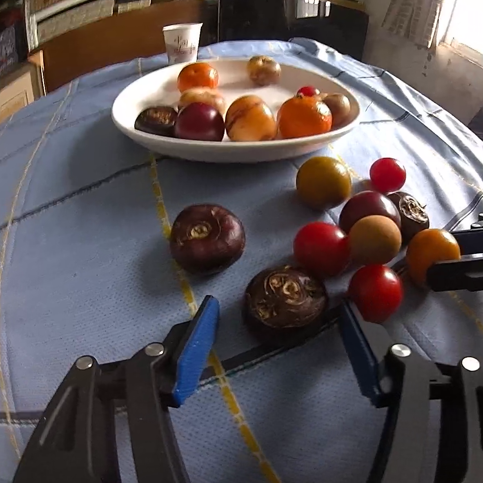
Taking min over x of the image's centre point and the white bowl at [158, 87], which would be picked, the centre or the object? the object
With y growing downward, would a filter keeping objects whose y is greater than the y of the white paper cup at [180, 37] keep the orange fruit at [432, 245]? yes
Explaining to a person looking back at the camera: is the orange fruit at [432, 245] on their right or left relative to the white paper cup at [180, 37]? left
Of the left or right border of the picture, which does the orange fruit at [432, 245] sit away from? left
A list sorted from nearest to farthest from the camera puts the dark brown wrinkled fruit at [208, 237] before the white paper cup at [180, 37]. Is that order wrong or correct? correct
